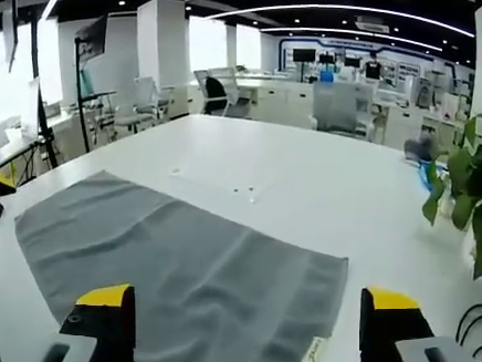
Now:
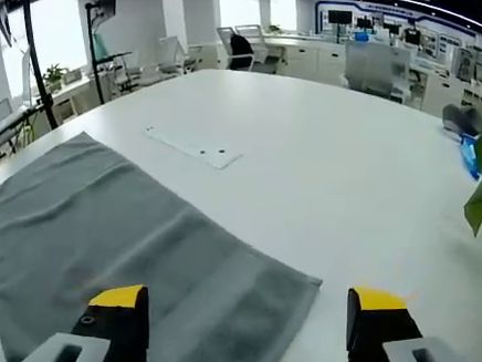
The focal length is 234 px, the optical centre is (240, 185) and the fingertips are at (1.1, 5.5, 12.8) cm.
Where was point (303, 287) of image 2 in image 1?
[338, 263]
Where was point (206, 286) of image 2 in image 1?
[282, 273]
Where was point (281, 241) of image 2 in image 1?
[316, 242]
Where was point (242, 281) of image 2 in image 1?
[303, 266]
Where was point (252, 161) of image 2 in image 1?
[276, 193]
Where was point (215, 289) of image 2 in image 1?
[289, 274]
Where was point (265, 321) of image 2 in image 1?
[324, 285]
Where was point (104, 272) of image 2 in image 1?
[202, 279]
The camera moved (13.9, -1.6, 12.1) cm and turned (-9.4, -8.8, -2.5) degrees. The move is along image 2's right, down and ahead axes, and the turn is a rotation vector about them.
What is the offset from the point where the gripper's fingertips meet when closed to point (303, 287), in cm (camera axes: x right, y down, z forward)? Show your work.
Same point in image 1: (338, 263)
Lens distortion: too large to triangulate
Estimated depth ≈ 19.5 cm
Right of the camera ≈ 5.8 cm
Down from the camera ≈ 9.4 cm
From the fingertips = (right, down, depth) - fingertips = (5.8, 9.4, 19.5) - (1.1, 5.5, 12.8) = (4.7, 3.9, 6.7) cm
Would the fingertips close on that exact spot? no
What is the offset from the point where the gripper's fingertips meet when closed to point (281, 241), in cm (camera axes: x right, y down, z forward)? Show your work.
Same point in image 1: (316, 242)
Lens distortion: too large to triangulate
Estimated depth ≈ 24.1 cm
Right of the camera ≈ 4.4 cm
Down from the camera ≈ 6.0 cm
From the fingertips = (right, down, depth) - fingertips = (4.4, 6.0, 24.1) - (1.1, 5.5, 12.8) = (3.3, 0.5, 11.3) cm
Would the fingertips close on that exact spot? no
